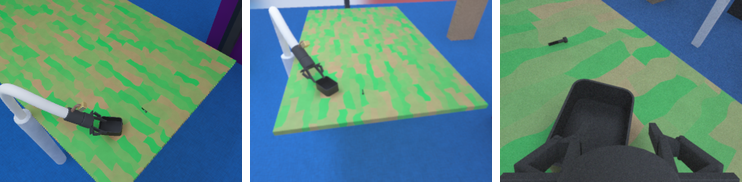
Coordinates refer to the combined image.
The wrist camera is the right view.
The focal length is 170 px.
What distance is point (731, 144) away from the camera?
0.268m

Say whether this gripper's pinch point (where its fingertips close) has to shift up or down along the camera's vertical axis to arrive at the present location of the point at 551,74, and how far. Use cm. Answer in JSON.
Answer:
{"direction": "up", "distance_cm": 6.5}

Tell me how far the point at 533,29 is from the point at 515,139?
23.2 cm

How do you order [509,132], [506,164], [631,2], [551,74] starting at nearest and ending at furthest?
[506,164] < [509,132] < [551,74] < [631,2]

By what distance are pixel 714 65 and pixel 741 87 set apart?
30.2cm

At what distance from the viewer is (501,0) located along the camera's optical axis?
38.9 cm

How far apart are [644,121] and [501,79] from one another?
227 millimetres

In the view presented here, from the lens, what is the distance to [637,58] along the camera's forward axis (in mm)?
351

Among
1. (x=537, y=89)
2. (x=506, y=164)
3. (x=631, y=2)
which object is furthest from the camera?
(x=631, y=2)

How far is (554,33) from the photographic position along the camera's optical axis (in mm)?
353

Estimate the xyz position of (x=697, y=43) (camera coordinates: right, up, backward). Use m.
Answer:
(0.790, 0.489, -1.783)

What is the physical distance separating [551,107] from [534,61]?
4.04 inches

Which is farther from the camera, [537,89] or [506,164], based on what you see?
[537,89]

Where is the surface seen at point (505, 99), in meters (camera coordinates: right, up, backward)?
(-0.163, -0.012, -0.245)

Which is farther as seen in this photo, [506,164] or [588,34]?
[588,34]

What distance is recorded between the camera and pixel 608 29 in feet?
1.297

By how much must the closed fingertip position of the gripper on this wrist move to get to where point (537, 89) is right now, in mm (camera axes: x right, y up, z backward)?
(-126, 40, -92)

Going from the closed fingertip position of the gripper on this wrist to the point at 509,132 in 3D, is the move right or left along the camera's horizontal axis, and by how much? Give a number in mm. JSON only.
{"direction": "left", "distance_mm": 139}

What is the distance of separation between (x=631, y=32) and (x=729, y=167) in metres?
0.318

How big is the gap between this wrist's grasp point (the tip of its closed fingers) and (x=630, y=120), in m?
0.037

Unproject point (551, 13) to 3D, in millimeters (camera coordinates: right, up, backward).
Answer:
(-158, 174, -392)

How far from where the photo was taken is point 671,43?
1.780m

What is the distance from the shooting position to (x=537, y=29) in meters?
0.351

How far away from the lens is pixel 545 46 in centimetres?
32.5

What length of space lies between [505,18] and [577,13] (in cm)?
14.7

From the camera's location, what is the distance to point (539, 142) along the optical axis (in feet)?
0.717
